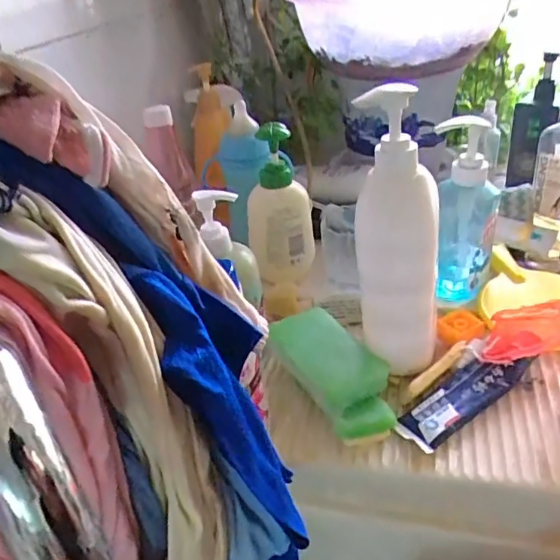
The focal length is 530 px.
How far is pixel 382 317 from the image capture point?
480 millimetres

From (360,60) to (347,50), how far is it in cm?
2.1

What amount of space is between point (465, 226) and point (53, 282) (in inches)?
19.66

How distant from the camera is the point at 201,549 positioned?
0.251 meters

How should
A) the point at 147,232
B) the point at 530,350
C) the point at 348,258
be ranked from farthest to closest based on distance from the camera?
the point at 348,258, the point at 530,350, the point at 147,232

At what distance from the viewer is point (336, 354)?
49.3 cm

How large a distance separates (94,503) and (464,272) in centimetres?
46.5

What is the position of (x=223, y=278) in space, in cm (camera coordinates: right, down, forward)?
(-2.9, -0.1, 27.4)

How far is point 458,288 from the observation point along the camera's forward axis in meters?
0.592

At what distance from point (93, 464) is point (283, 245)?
0.426 metres

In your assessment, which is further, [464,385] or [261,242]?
[261,242]

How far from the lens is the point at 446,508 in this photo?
0.429 meters

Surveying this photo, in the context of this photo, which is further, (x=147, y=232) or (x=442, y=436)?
(x=442, y=436)

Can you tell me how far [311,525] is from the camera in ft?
1.549

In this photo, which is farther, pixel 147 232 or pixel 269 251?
pixel 269 251

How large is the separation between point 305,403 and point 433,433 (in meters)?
0.121

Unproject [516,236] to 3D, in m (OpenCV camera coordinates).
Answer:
(0.295, -0.054, 0.660)

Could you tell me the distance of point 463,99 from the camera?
926 millimetres

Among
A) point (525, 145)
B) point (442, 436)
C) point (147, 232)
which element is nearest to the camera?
point (147, 232)

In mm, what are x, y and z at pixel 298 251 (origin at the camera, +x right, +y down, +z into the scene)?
(22, -33, 625)

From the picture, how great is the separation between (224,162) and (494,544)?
1.550 ft

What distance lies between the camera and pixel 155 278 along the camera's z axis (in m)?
0.231

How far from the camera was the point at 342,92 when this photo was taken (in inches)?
33.08
